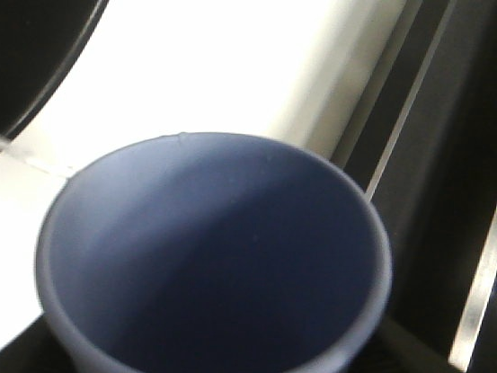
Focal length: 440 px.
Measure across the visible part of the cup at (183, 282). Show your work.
Real span ~ 7.5 cm
Edge pixels: (36, 282), (390, 282)
Span in pixels = 390 - 36 = 354 px
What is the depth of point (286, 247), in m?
0.138
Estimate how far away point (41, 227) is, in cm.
10.3
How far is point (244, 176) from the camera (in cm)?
13.4
